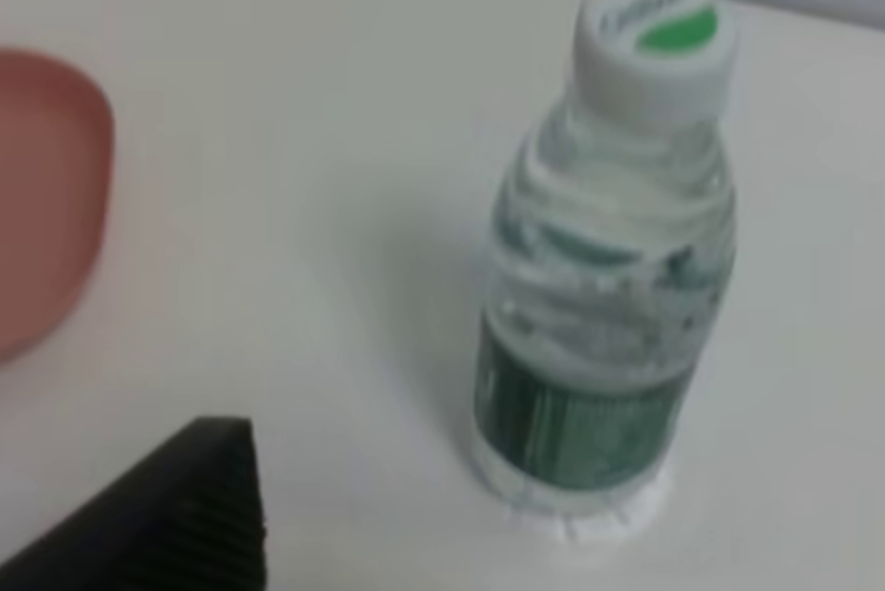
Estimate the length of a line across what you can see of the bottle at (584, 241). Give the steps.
Physical size ≈ 5.8 cm
Endpoints: (491, 232), (732, 256)
Size in the image = √((732 - 491)² + (256 - 232)²) = 242 px
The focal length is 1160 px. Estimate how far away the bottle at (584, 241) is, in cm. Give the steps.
Depth = focal length · physical size / size in the image = 1160 · 5.8 / 242 = 27.8 cm
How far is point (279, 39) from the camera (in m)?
0.48
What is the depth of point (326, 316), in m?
0.39
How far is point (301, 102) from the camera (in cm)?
45.8
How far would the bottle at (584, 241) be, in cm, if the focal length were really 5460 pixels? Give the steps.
Depth = focal length · physical size / size in the image = 5460 · 5.8 / 242 = 130.9 cm
